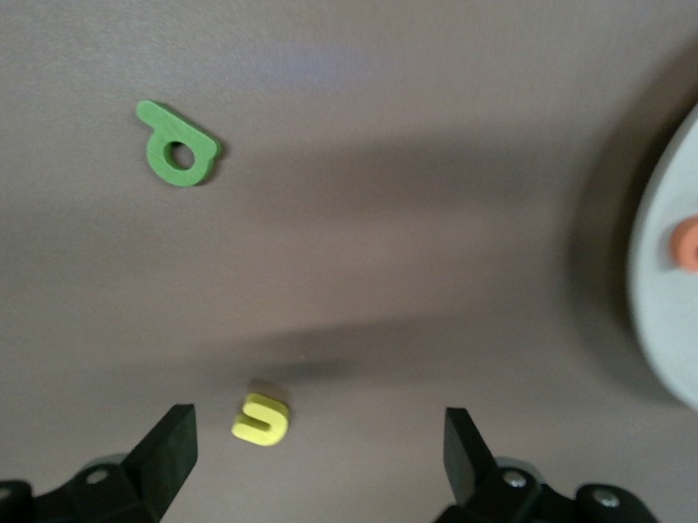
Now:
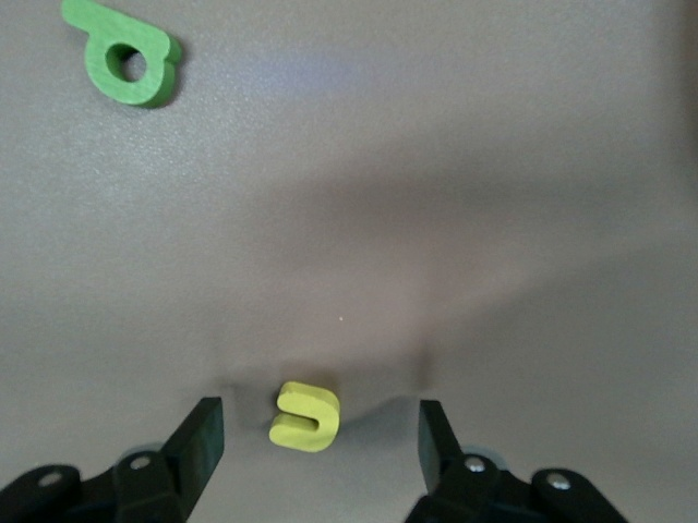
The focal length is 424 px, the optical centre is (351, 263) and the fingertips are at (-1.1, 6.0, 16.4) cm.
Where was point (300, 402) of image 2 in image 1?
[259, 411]
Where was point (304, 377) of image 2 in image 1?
[266, 390]
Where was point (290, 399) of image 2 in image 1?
[252, 407]
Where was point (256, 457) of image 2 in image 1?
[219, 444]
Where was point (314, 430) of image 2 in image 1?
[267, 431]
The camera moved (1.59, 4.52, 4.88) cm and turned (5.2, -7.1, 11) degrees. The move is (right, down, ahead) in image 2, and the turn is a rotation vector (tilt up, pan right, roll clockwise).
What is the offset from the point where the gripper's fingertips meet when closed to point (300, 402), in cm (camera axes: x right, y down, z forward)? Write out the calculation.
Same point in image 1: (259, 411)
Lens distortion: small
Corrected for the turn = (259, 411) rotated by (-5.2, 7.1, -11) degrees = (344, 463)
Parallax in y = 463 − 402 = 61 px
Pixels from centre = 463 − 263 = 200 px
Depth = (focal length × move down − pixels from centre × move ahead) ÷ parallax = (424 × 4.52 − 200 × 4.88) ÷ 61 = (1916.48 − 976) ÷ 61 = 940.48 ÷ 61 = 15.4 cm
Right of the camera = (x − centre x) × depth ÷ focal length = (300 − 351) × 15.4 ÷ 424 = -1.9 cm
Down from the camera = (y − centre y) × depth ÷ focal length = (402 − 263) × 15.4 ÷ 424 = 5.0 cm
From the fingertips = (right, down, depth) − fingertips = (-1.9, 5.0, 15.4) − (-1.1, 6.0, 16.4) = (-0.8, -1.0, -1.0) cm
Between the fingers? yes
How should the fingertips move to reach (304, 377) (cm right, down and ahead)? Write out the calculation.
Same point in image 1: (266, 390)
Lens distortion: small
Corrected for the turn = (266, 390) rotated by (-5.2, 7.1, -11) degrees = (347, 440)
Parallax in y = 440 − 377 = 63 px
Pixels from centre = 440 − 263 = 177 px
Depth = (focal length × move down − pixels from centre × move ahead) ÷ parallax = (424 × 4.52 − 177 × 4.88) ÷ 63 = (1916.48 − 863.76) ÷ 63 = 1052.72 ÷ 63 = 16.7 cm
Right of the camera = (x − centre x) × depth ÷ focal length = (304 − 351) × 16.7 ÷ 424 = -1.9 cm
Down from the camera = (y − centre y) × depth ÷ focal length = (377 − 263) × 16.7 ÷ 424 = 4.5 cm
From the fingertips = (right, down, depth) − fingertips = (-1.9, 4.5, 16.7) − (-1.1, 6.0, 16.4) = (-0.8, -1.5, 0.3) cm
Between the fingers? maybe
